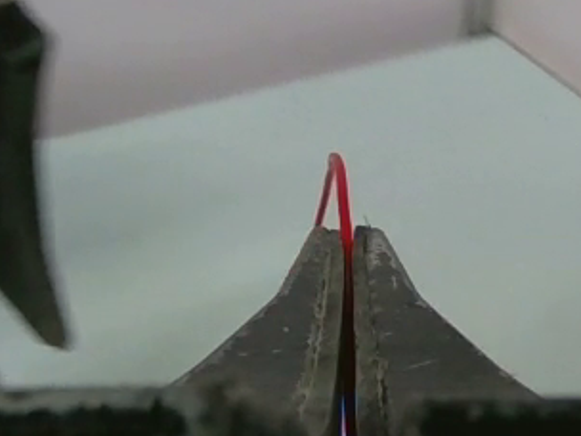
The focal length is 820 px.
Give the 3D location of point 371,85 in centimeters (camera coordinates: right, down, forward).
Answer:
(8.5, -13.7, 83.9)

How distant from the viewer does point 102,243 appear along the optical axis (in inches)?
26.00

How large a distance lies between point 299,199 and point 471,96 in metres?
0.24

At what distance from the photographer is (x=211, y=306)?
601mm

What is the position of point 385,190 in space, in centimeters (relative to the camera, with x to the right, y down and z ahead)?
(8.2, -2.4, 70.1)

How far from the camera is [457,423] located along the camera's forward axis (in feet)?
0.11

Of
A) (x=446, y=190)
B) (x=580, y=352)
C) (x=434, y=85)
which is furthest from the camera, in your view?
(x=434, y=85)

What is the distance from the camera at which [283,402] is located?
73 millimetres

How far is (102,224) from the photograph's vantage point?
67.7cm

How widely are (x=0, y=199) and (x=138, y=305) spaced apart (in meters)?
0.34

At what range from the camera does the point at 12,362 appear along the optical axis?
56.9 centimetres

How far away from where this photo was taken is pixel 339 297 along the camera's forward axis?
0.355ft

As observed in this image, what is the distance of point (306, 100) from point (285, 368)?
0.74m

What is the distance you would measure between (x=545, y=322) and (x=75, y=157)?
430mm

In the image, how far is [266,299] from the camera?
0.61 m

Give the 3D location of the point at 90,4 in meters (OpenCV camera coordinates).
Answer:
(-0.187, -0.201, 0.776)

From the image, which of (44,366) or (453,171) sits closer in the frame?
(44,366)

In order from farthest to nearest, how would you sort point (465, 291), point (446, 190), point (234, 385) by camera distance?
point (446, 190), point (465, 291), point (234, 385)

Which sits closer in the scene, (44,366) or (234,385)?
(234,385)

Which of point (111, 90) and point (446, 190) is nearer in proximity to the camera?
point (446, 190)

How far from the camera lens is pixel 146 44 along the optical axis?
82.4cm

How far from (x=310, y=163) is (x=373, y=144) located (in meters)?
0.07

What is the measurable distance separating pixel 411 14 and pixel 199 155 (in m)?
0.34
